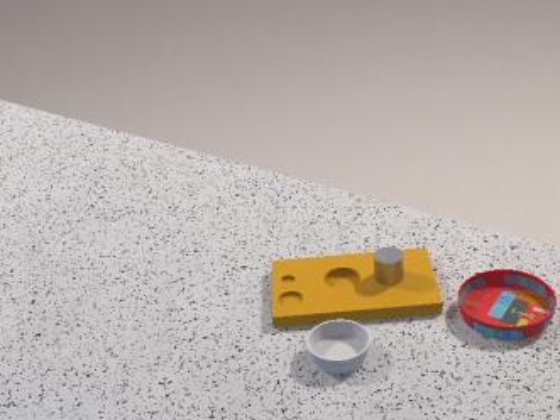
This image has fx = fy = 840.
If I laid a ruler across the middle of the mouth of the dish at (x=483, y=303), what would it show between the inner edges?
0.113 meters
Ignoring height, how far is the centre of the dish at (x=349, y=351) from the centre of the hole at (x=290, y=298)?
0.110 meters
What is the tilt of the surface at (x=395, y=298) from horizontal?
2 degrees
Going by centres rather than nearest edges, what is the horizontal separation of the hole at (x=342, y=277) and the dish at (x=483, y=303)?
0.207 meters
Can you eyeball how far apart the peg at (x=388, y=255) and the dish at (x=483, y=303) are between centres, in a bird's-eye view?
0.150 meters
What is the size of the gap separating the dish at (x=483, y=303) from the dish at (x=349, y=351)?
0.119 meters
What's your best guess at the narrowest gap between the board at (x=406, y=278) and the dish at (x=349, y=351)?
0.025 meters
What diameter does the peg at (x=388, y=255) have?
0.038 meters
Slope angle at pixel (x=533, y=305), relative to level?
0 degrees
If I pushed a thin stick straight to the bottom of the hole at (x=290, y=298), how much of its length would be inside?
0.006 meters
